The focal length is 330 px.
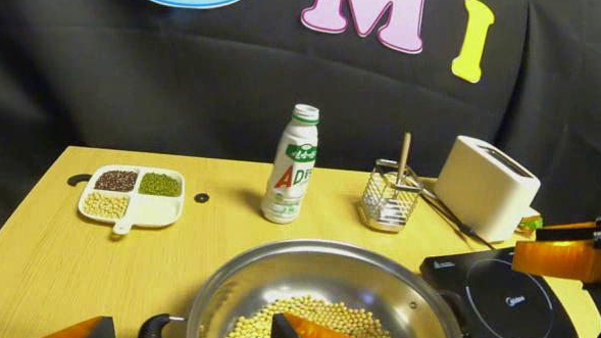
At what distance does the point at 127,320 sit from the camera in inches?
10.64

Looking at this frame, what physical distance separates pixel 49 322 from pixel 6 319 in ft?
0.164

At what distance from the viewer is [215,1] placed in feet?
1.855

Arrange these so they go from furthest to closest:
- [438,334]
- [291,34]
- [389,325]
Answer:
1. [291,34]
2. [389,325]
3. [438,334]

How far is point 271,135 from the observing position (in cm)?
75.6

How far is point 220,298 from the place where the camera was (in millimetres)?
292

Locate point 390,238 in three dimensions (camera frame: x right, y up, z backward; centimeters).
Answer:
(16.5, -13.4, -55.5)

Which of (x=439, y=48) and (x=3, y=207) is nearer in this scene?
(x=3, y=207)

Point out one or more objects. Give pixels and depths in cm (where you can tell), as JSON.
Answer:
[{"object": "induction cooktop", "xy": [499, 314]}, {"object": "wooden desk", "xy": [51, 278], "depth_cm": 27.2}]

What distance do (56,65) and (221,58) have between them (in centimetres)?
34.1

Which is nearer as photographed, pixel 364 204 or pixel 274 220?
pixel 274 220

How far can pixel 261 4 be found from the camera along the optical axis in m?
0.611

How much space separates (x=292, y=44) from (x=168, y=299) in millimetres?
617

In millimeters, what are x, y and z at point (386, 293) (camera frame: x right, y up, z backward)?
(114, -165, -365)

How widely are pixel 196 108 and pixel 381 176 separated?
40.3cm

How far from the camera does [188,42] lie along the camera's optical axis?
1.913 feet

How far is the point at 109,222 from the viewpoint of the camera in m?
0.384

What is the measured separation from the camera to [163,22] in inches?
21.36
